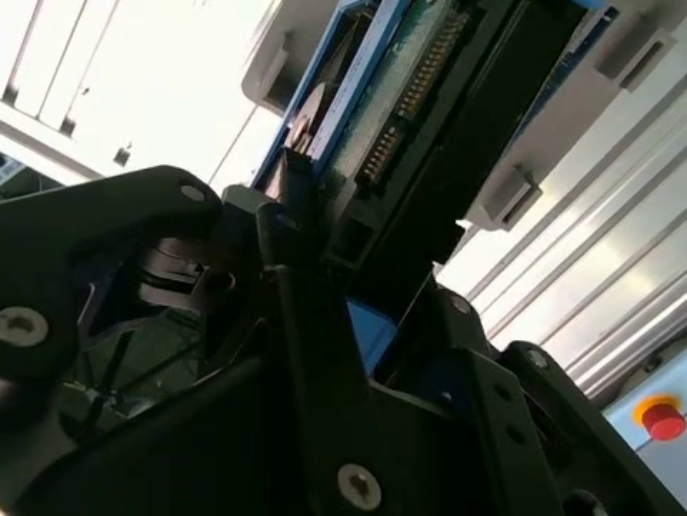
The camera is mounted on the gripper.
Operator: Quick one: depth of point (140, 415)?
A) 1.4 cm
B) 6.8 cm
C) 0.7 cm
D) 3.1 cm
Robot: B) 6.8 cm
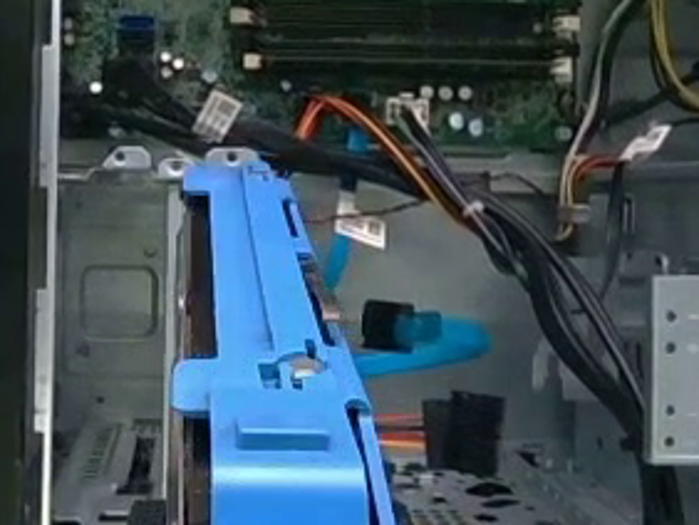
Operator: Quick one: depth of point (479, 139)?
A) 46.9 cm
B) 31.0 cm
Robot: A) 46.9 cm
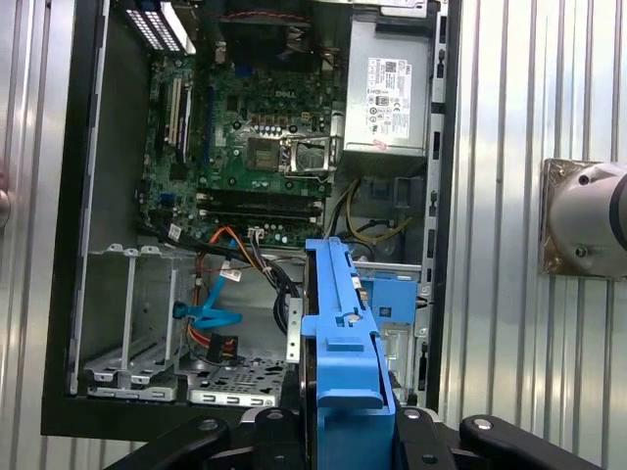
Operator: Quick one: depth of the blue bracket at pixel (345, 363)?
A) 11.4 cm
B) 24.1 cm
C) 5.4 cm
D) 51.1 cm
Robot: A) 11.4 cm
